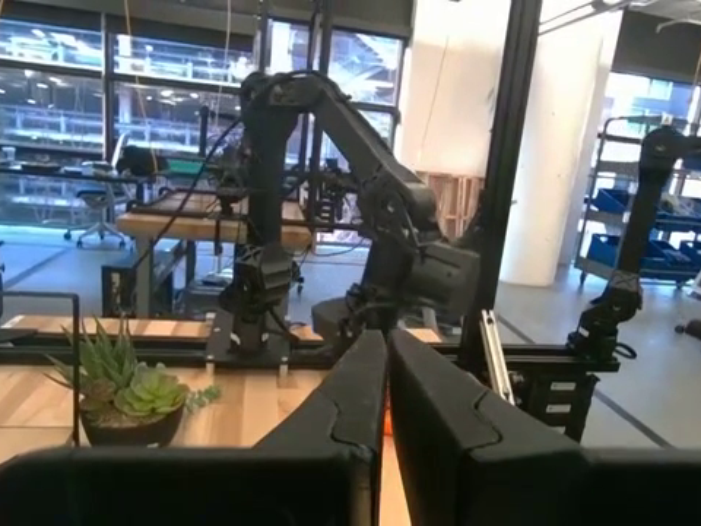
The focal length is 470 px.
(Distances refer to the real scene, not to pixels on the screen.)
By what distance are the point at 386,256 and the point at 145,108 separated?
3.725 meters

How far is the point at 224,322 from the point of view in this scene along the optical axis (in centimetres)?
76.8

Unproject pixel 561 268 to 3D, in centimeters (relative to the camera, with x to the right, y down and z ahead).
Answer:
(192.5, 4.7, 430.7)

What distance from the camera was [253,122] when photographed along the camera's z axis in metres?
0.628

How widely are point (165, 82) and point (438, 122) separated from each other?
2.200m

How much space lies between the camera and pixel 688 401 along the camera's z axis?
8.391ft

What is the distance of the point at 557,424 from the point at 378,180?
0.573 meters

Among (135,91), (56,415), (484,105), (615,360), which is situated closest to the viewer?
(56,415)

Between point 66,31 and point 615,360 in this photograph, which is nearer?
point 615,360

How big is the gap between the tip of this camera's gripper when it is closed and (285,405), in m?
0.547

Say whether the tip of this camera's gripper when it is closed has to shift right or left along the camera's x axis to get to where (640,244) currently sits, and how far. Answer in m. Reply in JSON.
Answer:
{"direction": "right", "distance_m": 0.448}

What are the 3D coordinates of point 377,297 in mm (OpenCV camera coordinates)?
(32, 41, 562)

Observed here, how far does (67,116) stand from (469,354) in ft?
12.873

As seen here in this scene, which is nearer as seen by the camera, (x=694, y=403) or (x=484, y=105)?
(x=694, y=403)

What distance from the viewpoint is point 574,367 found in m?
0.809

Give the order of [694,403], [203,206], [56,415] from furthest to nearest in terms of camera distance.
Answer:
[694,403]
[203,206]
[56,415]

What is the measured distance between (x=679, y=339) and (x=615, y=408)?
160.9cm

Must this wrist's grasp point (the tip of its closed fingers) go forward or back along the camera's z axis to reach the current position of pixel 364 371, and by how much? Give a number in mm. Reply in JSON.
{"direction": "back", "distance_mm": 29}

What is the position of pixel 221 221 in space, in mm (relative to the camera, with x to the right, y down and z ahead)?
(-495, -159, 1811)

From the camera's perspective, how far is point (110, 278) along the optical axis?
2315 millimetres

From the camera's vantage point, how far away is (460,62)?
12.719ft

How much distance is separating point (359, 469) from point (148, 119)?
4.140 metres

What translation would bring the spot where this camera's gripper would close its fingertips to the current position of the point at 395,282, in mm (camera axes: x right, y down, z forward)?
(42, 3, 446)

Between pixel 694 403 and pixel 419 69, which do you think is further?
pixel 419 69

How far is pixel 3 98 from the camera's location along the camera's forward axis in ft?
11.704

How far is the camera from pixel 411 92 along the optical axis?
12.804ft

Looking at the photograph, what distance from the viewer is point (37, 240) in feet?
12.020
